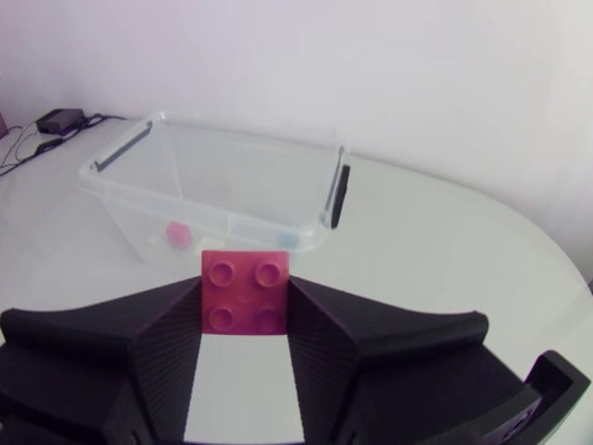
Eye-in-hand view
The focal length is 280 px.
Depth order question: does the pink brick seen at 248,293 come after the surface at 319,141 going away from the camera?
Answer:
No.
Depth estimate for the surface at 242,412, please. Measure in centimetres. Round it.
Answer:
25 cm.
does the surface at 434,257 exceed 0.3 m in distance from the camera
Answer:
Yes.
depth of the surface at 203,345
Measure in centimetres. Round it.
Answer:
30 cm.
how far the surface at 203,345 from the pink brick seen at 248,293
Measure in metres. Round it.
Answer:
0.26 m.
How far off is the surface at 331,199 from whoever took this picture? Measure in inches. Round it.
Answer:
10 in.
